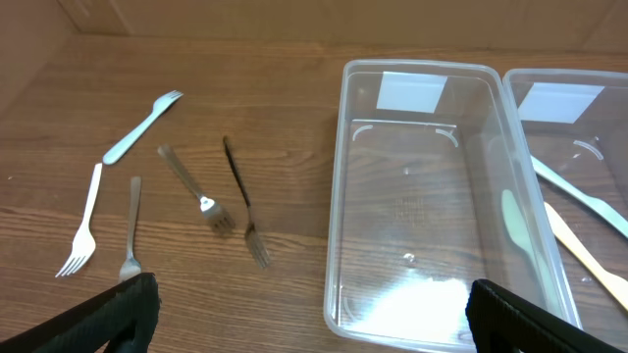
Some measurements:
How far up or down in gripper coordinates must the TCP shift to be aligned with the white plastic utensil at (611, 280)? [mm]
173 millimetres down
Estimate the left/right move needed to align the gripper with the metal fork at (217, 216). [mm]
120 millimetres left
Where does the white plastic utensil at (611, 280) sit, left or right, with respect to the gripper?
Right
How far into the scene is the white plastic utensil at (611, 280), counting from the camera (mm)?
Approx. 334 millimetres
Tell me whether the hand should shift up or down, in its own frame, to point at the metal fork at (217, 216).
Down
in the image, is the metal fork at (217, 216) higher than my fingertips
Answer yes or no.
Yes
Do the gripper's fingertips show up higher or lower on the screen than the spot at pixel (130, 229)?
Lower
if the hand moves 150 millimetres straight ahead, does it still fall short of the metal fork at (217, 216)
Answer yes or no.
Yes
